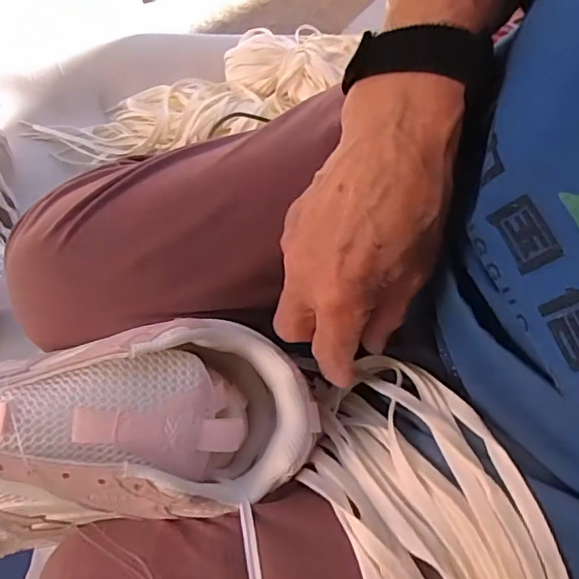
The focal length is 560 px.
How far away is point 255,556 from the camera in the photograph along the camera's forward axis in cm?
27.3

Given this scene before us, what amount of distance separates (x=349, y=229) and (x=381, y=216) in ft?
0.048

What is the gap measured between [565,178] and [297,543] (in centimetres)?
19.9

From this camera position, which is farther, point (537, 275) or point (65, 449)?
point (65, 449)

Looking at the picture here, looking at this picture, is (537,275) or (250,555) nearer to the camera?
(537,275)

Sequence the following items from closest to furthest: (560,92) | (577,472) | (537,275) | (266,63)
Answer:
(560,92) < (537,275) < (577,472) < (266,63)

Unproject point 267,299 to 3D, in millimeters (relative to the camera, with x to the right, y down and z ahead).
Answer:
(-13, 5, 327)

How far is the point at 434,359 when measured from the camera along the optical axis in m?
0.332

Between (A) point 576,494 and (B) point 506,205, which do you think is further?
(A) point 576,494

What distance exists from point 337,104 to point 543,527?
0.821 feet

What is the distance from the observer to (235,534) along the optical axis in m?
0.277

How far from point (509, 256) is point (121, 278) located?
0.189 meters

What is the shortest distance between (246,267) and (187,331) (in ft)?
0.174

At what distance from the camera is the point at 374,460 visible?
29.7 cm

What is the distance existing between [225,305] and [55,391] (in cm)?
10.1

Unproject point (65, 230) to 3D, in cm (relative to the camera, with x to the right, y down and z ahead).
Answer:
(-12.4, -3.3, 30.2)

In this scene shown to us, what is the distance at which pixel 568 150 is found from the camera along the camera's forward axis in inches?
8.47

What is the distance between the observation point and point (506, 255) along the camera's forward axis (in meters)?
0.242

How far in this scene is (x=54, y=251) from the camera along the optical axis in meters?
0.299

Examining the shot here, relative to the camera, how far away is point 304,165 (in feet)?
1.043

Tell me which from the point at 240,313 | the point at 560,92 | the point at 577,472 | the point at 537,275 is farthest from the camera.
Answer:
the point at 240,313

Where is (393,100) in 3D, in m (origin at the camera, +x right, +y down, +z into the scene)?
(0.044, -0.081, 0.240)

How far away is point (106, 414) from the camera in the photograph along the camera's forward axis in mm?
267
